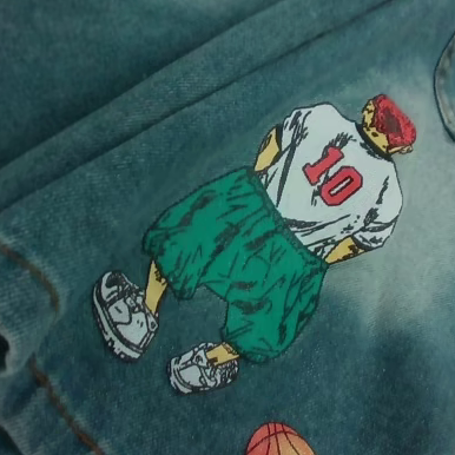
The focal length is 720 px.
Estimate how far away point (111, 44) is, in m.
0.237
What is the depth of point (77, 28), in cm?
23.3
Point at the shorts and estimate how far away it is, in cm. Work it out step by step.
Position in the image: (225, 241)
Edge pixels: (186, 198), (295, 335)
Apparent size = √((295 - 186)² + (335 - 198)²) = 175 px
True size ≈ 5.6 cm
Depth = focal length × true size / apparent size = 720 × 5.6 / 175 = 23.0 cm
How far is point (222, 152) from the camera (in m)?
0.218
